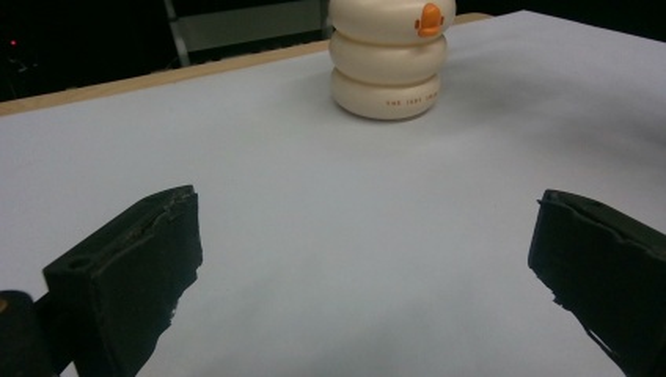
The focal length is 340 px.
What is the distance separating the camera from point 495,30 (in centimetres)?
50.4

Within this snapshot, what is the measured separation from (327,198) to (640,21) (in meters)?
0.735

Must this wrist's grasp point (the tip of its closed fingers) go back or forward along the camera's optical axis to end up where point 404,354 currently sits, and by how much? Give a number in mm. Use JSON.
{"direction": "forward", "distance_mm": 35}

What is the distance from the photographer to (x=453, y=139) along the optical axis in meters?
0.280

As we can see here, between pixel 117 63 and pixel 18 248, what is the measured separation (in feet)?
5.397

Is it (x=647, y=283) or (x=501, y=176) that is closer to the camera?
(x=647, y=283)

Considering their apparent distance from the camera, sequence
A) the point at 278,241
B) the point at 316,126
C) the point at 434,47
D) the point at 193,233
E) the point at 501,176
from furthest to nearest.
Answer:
the point at 316,126, the point at 434,47, the point at 501,176, the point at 278,241, the point at 193,233

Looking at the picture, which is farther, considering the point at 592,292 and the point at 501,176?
the point at 501,176

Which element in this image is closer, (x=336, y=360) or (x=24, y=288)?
(x=336, y=360)

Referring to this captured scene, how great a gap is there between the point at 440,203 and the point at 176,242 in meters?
0.178

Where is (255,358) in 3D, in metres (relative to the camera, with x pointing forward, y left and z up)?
(0.147, 0.034, -0.074)

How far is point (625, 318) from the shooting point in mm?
66

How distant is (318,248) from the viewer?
0.193m

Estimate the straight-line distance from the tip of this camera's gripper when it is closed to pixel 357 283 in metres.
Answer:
0.075

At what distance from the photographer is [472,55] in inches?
16.89

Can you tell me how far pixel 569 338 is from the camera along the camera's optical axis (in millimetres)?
153

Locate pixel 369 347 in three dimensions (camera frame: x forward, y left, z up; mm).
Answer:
(151, -16, -70)

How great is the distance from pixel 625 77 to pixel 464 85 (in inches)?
7.22

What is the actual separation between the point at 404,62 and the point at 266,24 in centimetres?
162.1

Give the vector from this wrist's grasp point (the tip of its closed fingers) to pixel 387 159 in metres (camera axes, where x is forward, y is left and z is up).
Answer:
(0.146, -0.031, 0.030)

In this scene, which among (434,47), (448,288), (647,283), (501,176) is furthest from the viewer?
(434,47)

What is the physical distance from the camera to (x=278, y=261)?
7.37 inches

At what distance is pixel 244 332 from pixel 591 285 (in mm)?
136

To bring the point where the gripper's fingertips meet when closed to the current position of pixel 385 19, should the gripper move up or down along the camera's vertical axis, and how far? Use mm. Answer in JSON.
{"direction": "up", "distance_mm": 131}

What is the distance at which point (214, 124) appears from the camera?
0.302m

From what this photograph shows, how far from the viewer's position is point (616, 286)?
0.067m

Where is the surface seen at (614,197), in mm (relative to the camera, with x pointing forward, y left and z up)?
(226, -188, -5)
